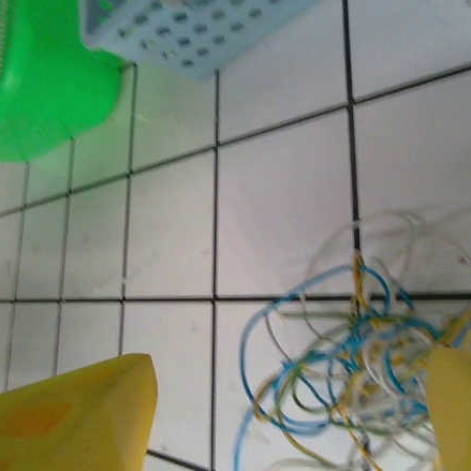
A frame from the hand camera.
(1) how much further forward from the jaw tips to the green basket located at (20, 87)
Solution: 22.2 cm
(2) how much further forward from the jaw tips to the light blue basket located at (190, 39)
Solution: 20.6 cm
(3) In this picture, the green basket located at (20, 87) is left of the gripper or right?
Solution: left
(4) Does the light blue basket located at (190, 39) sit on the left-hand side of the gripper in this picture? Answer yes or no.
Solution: yes
